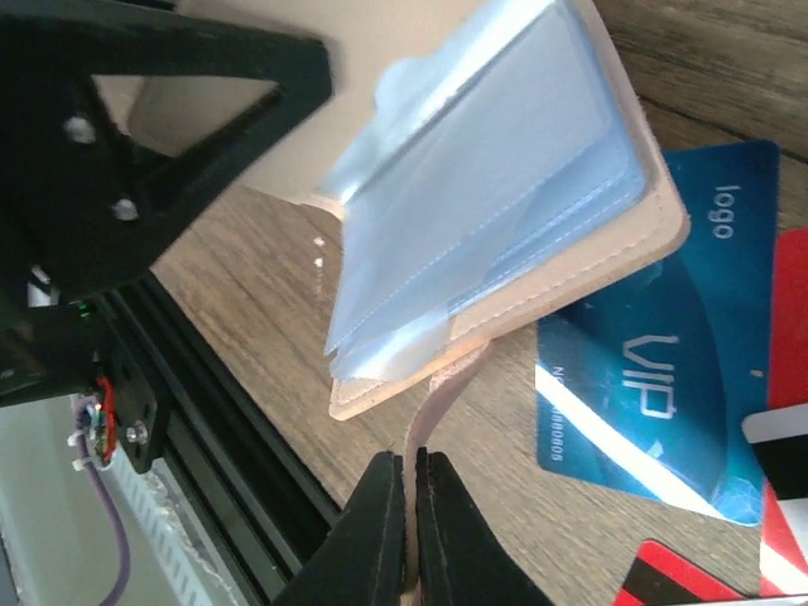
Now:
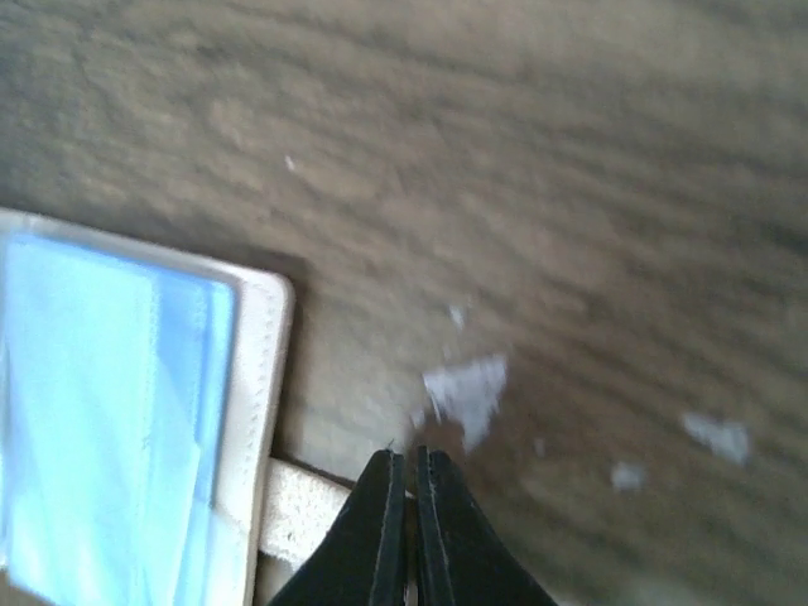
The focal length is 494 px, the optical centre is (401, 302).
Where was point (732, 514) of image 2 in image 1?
out of view
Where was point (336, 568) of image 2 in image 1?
on the gripper
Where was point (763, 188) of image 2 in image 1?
out of view
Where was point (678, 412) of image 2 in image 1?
out of view
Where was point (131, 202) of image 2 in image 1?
out of view
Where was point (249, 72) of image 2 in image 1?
out of view
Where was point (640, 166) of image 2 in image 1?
out of view
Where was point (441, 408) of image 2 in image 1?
out of view
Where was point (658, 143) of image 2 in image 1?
out of view
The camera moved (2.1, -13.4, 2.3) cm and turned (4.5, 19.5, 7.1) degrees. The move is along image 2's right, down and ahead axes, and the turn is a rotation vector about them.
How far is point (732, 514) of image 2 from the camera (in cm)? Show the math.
Match in image 1: out of view, so can't triangulate
Depth by eye ≈ 8.0 cm
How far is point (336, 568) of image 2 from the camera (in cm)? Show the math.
Match in image 1: it moves with the camera, so can't triangulate
Depth by eye ≈ 5.4 cm
